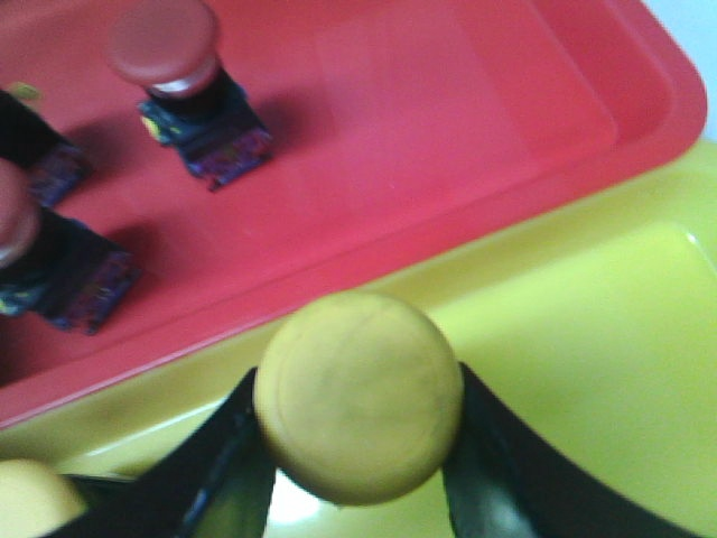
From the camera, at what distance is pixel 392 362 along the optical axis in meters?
0.10

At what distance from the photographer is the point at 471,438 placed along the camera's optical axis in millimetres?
89

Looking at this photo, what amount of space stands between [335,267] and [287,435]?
108 millimetres

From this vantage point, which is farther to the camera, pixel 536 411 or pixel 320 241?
pixel 320 241

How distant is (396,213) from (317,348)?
14.0 centimetres

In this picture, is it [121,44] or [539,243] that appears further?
[539,243]

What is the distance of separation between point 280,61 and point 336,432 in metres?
0.22

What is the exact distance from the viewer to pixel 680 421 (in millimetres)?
198

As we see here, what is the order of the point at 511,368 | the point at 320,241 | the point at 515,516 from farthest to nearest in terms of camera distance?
the point at 320,241 → the point at 511,368 → the point at 515,516

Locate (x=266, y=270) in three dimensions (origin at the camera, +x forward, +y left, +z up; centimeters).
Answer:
(23.0, 3.7, -0.6)

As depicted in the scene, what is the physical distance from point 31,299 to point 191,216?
7.2cm

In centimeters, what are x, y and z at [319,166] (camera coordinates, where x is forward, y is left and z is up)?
(24.8, 1.6, 4.0)

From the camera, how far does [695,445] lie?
195mm

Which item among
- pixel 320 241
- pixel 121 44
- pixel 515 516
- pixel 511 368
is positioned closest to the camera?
pixel 515 516

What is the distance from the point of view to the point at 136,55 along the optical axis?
0.599ft

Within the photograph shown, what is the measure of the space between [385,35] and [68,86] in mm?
158

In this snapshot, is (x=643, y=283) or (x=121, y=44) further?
(x=643, y=283)

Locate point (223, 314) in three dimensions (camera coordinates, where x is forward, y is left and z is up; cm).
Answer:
(19.4, 4.6, -2.0)

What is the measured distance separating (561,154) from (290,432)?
192 millimetres

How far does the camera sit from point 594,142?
24.0 cm

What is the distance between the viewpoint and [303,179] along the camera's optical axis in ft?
0.81

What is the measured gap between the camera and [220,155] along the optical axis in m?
0.23

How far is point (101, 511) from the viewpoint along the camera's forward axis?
6.7 centimetres
